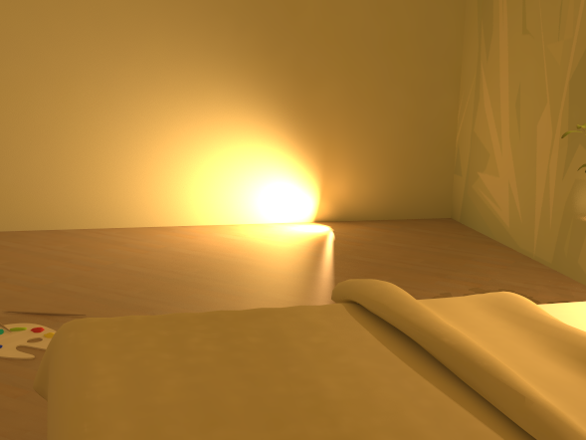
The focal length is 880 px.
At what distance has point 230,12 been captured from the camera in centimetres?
484

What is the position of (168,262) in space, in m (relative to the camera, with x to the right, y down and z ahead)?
(-0.59, 0.20, 4.25)

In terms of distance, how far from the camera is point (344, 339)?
6.56 ft

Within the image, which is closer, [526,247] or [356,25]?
[526,247]

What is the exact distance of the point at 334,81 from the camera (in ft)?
16.6

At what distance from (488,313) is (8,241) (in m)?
3.05

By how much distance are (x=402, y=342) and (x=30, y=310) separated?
1975mm

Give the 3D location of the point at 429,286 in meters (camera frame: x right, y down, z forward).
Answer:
(0.62, 0.30, 3.95)

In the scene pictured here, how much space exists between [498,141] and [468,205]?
20.8 inches

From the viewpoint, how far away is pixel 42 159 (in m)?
4.75

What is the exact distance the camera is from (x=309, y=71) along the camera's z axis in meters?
5.02

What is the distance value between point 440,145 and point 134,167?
1807 mm

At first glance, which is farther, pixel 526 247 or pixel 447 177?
pixel 447 177

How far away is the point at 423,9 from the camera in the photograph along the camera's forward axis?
511 cm

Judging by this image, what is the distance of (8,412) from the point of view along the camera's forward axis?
102 inches

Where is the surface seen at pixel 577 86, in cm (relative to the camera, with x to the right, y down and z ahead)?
(132, -62, 406)

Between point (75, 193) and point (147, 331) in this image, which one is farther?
point (75, 193)

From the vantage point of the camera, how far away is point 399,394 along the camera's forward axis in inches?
67.0

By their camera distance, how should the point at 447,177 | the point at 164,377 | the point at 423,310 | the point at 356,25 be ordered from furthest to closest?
the point at 447,177 → the point at 356,25 → the point at 423,310 → the point at 164,377

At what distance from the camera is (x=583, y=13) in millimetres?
4000

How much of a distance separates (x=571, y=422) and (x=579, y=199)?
277cm

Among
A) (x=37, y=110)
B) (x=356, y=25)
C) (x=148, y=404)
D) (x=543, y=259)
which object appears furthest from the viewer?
(x=356, y=25)

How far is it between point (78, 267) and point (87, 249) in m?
0.33
